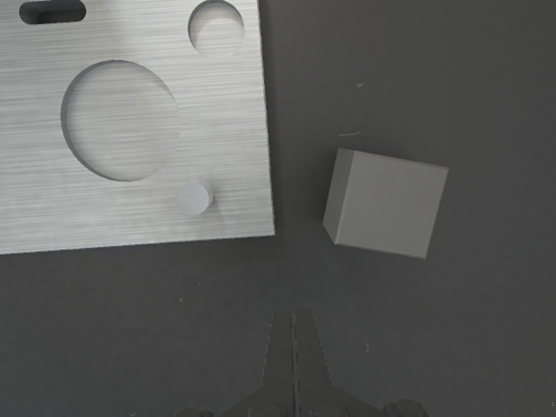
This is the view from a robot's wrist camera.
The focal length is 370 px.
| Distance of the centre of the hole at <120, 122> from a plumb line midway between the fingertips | 8.6 cm |
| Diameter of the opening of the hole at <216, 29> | 1.9 cm |
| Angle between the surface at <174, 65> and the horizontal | 0 deg |
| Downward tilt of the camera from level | 79 deg |
